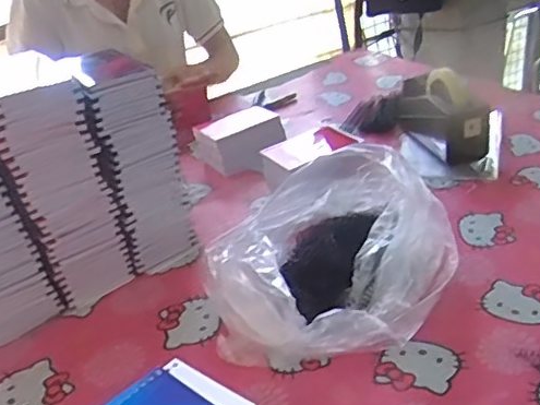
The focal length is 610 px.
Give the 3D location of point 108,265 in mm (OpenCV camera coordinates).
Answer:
(-203, 80, 800)

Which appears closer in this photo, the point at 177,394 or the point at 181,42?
the point at 177,394

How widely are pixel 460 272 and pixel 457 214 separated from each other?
0.423 feet

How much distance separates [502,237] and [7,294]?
61.4 cm

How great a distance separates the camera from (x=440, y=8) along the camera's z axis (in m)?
2.181

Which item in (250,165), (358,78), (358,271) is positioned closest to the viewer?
(358,271)

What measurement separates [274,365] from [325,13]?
1824 mm

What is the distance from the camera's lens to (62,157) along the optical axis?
0.695 metres

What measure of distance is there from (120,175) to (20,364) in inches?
9.49

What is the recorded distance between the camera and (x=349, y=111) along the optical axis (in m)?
1.229

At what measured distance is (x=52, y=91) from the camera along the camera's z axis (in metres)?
0.659

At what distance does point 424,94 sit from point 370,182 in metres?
0.300

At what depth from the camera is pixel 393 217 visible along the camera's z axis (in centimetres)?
75.3

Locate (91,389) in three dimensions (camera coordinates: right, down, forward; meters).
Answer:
(-0.185, 0.194, 0.663)

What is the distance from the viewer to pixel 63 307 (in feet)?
2.553

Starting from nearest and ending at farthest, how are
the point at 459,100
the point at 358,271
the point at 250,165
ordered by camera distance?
the point at 358,271
the point at 459,100
the point at 250,165

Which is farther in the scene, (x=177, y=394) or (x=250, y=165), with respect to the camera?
(x=250, y=165)

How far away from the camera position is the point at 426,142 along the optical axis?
1038 millimetres

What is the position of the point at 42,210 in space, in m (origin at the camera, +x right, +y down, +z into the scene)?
(-0.254, 0.008, 0.715)

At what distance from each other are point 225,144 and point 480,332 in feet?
1.785

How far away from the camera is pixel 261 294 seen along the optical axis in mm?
642

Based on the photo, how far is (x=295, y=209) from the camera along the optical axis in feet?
2.559

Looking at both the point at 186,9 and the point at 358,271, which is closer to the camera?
the point at 358,271
